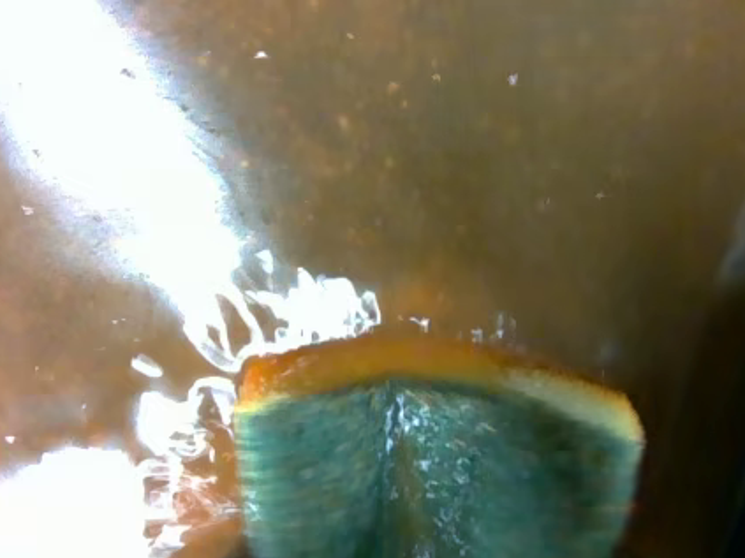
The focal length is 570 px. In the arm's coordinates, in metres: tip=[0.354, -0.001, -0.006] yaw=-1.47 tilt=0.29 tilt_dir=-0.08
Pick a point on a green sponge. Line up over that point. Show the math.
Green sponge: at (432, 495)
Going straight down, the gripper lands at: (427, 521)
Gap right in the picture: about 0.001 m
Gap up in the picture: about 0.007 m
Picture right, in the arm's axes = (cos(yaw), sin(yaw)) = (cos(-1.47), sin(-1.47)) = (0.101, -0.995)
Picture up, in the arm's axes = (-sin(yaw), cos(yaw)) = (0.995, 0.101)
Move = gap right * picture right + gap up * picture up = 0.001 * (0.101, -0.995) + 0.007 * (0.995, 0.101) = (0.007, 0.000) m
New position = tip + move = (0.354, -0.001) + (0.007, 0.000) = (0.361, -0.001) m
Distance to move = sqrt(0.007^2 + 0.000^2) = 0.007 m
Already lined up (within 0.02 m)? 0.007 < 0.02, so yes
